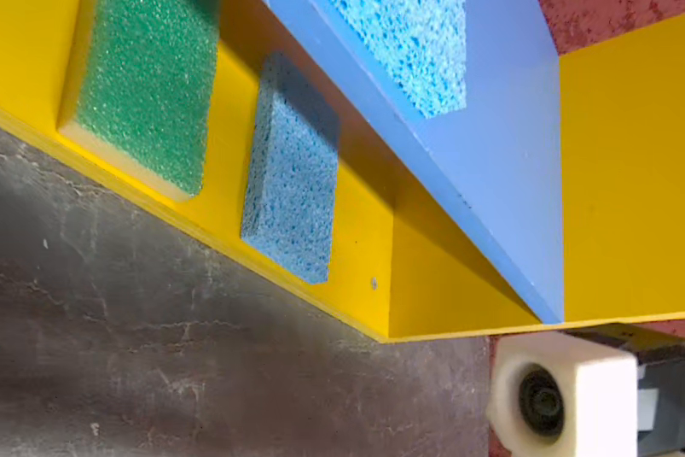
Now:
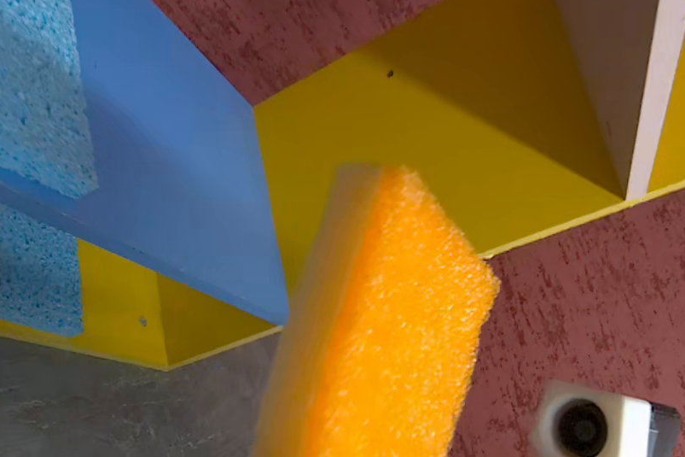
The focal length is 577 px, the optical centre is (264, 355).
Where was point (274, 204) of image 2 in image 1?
[565, 178]
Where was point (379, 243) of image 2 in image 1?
moved
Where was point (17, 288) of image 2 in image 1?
[278, 218]
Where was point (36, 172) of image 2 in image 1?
[408, 73]
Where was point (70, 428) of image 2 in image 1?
[290, 384]
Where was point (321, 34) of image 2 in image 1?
out of view
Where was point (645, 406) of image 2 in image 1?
moved
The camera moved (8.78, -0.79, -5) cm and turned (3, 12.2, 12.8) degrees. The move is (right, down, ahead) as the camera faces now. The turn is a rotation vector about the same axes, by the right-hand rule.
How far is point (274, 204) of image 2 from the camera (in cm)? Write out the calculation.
Same point in image 1: (565, 178)
Lens distortion: small, but non-square pixels can throw off triangulation
Depth by eye ≈ 51.2 cm
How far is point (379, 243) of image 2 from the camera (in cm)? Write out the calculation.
Same point in image 1: it moved, so can't triangulate
Depth by eye ≈ 13.1 cm
